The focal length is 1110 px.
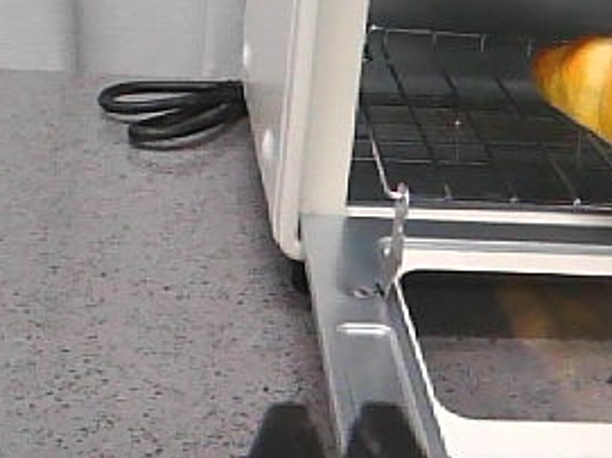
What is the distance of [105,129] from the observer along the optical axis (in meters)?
0.607

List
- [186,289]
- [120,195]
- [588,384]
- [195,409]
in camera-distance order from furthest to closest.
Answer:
[120,195], [186,289], [588,384], [195,409]

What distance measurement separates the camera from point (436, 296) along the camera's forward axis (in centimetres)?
46.8

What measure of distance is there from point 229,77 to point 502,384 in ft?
1.150

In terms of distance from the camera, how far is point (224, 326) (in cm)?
43.8

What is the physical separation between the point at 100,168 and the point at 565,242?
244 millimetres

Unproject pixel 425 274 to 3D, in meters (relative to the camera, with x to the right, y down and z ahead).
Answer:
(0.046, 0.017, 0.423)

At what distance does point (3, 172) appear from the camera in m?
0.546

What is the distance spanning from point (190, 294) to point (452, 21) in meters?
0.241

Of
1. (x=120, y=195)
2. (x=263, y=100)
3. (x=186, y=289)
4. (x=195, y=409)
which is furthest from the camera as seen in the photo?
(x=120, y=195)

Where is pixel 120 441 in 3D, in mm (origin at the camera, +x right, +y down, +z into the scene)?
(-60, 69, 369)

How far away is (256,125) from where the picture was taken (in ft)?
1.728

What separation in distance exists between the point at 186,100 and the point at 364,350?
30.0 centimetres

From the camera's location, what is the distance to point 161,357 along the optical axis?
415 millimetres

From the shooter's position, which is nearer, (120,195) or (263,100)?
(263,100)

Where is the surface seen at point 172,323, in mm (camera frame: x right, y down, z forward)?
(-52, 37, 436)

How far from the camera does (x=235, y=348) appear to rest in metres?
0.424

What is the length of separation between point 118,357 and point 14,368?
0.036 m

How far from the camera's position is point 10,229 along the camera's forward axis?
49.5 centimetres

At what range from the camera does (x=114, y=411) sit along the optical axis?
0.383 meters

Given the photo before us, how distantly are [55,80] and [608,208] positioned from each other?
35.6 centimetres
